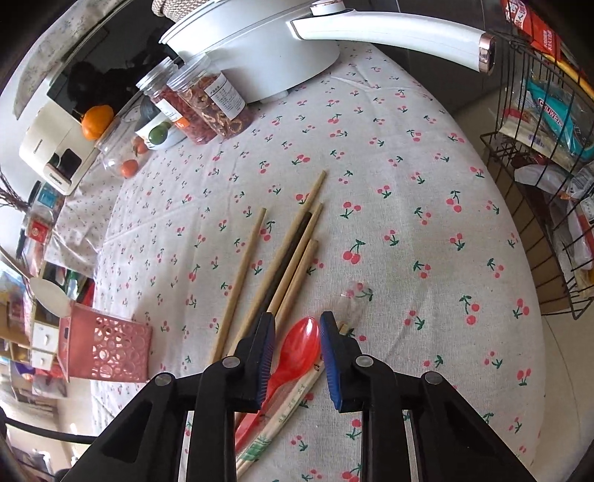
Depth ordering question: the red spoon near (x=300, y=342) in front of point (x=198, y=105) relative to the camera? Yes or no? yes
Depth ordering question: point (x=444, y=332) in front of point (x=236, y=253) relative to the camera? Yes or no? yes
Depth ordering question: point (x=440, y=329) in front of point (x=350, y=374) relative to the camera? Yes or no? no
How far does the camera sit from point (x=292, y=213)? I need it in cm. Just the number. 18.5
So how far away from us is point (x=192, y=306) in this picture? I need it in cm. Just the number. 19.3
